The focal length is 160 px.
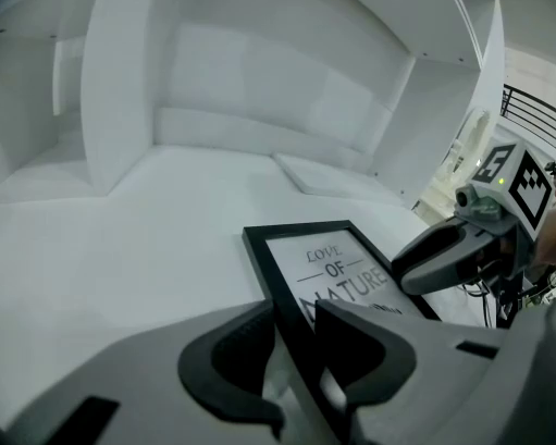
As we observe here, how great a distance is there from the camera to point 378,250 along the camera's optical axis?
0.159m

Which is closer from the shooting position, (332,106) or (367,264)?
(367,264)

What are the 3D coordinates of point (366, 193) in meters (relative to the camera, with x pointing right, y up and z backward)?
(0.214, 0.073, -0.364)

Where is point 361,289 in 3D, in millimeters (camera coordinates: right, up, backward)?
(72, -60, -127)

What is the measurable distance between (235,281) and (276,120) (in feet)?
1.363

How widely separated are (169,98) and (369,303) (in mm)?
497

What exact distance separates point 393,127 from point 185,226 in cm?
70.2

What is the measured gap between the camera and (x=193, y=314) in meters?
0.094

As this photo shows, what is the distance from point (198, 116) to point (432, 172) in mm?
658

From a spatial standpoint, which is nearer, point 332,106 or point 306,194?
point 306,194

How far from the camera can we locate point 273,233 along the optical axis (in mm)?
146

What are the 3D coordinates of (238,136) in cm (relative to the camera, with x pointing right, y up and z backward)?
(-9.6, 20.4, -36.6)

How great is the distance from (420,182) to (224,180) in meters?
0.568

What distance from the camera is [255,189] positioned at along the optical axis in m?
0.246

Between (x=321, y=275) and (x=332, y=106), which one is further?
(x=332, y=106)

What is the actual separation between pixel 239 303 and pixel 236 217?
0.326 ft

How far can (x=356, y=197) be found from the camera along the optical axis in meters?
0.337

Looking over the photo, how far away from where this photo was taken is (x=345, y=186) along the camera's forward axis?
35.0 cm

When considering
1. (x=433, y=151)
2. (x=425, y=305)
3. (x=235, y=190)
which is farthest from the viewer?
(x=433, y=151)

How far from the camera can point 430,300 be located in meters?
0.145

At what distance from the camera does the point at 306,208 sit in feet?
0.795

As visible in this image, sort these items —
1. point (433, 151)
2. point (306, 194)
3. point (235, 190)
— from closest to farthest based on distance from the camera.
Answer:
point (235, 190)
point (306, 194)
point (433, 151)

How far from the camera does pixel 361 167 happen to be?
1.836ft
